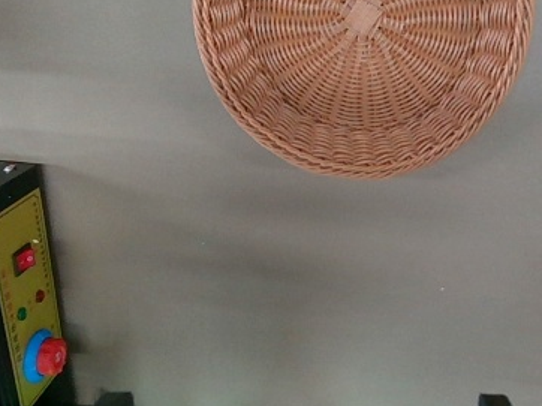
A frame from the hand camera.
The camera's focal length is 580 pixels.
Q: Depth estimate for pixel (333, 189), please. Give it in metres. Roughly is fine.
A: 0.62
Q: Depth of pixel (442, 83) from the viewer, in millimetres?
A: 548
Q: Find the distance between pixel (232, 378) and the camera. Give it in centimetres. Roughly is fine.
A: 73
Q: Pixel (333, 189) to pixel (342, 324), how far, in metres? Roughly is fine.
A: 0.17
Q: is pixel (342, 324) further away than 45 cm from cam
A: yes
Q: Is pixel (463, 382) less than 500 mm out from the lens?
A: no
